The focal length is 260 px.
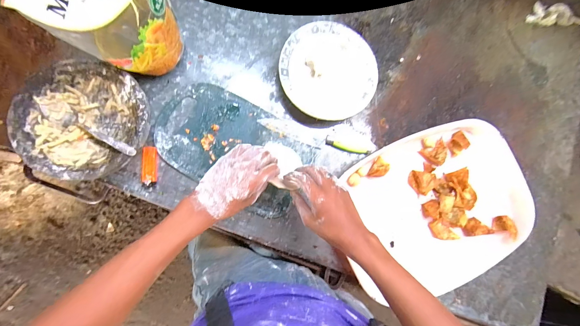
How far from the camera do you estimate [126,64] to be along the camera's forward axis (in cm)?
42.5

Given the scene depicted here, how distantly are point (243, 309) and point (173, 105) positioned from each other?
1.250 feet

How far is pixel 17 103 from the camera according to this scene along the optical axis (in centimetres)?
41.9

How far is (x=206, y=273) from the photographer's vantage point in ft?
1.648

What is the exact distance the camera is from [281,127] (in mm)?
533

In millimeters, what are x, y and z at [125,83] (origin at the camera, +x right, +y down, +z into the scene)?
(-283, -137, 450)

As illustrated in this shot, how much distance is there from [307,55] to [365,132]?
203 millimetres

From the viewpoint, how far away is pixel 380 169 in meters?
0.517

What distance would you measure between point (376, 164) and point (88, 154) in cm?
52.5

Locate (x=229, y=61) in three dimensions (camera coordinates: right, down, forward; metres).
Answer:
(-0.124, -0.206, 0.532)

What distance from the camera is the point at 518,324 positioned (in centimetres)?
55.7

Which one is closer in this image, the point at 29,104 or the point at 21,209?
the point at 29,104

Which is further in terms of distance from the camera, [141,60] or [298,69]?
[298,69]

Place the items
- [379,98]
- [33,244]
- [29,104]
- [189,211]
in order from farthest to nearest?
1. [33,244]
2. [379,98]
3. [29,104]
4. [189,211]

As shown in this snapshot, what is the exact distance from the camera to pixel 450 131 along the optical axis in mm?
569

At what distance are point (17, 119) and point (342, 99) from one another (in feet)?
1.840

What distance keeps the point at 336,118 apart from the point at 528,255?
0.530m

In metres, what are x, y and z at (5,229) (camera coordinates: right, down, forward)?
(-1.186, 0.277, 1.091)

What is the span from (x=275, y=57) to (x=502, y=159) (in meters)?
0.543

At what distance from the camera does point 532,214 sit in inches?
21.71

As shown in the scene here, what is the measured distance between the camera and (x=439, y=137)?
570 millimetres

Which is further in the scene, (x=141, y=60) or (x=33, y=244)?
(x=33, y=244)

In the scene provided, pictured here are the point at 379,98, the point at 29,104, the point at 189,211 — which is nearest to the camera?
the point at 189,211
